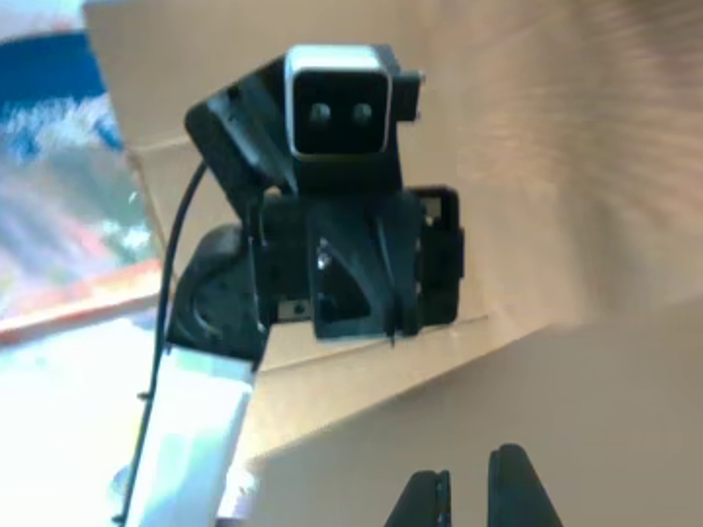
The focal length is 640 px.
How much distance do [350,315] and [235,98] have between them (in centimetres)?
14.8

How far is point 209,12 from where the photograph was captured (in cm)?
98.1

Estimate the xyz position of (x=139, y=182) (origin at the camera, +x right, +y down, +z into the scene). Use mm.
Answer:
(-302, -117, 985)

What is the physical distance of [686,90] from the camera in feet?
0.910

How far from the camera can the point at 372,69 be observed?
0.891 feet

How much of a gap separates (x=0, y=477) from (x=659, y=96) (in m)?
1.304

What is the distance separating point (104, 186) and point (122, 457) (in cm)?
49.5

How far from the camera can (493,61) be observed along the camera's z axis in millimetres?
597

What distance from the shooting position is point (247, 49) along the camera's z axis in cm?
98.6

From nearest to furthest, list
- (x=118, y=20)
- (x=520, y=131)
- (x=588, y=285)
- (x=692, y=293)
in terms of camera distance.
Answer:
1. (x=692, y=293)
2. (x=588, y=285)
3. (x=520, y=131)
4. (x=118, y=20)

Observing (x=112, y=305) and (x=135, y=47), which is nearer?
(x=135, y=47)

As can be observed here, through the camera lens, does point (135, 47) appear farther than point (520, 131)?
Yes

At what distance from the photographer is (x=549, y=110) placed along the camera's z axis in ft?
1.557

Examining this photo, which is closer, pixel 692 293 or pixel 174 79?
pixel 692 293

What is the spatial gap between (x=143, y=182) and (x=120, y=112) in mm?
117

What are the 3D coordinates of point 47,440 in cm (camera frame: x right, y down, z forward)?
(-53.8, 32.0, 122.7)

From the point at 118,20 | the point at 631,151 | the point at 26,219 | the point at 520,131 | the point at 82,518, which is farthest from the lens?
the point at 82,518

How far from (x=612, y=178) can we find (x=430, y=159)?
0.763 metres

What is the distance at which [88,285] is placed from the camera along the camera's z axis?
3.839 feet

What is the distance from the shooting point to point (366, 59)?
0.896 ft

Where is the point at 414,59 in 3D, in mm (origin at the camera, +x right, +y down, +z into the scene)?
(102, -316, 988)

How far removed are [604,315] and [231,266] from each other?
0.281 metres

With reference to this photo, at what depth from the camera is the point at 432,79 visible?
96.1 centimetres
